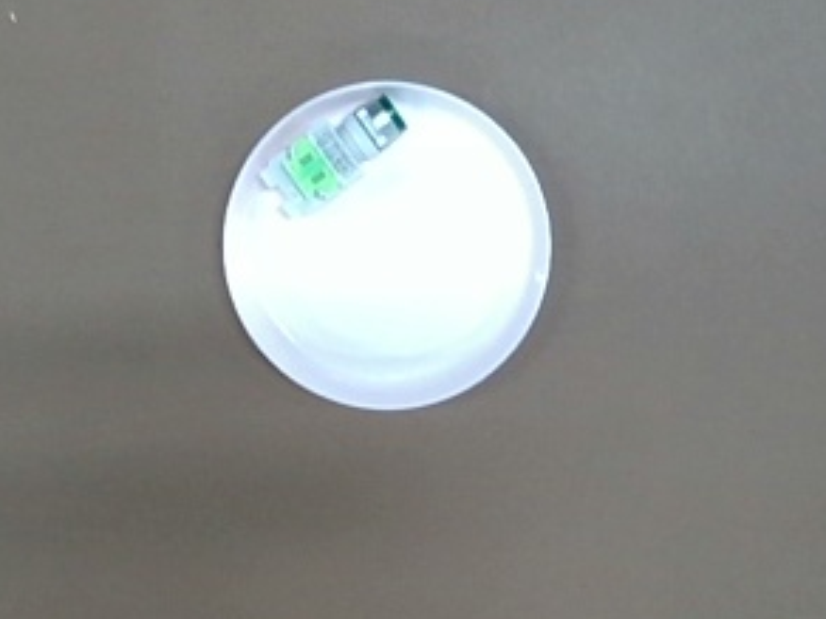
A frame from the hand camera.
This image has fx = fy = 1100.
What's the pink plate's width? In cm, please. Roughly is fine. 18 centimetres
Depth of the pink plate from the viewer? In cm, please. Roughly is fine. 62 centimetres
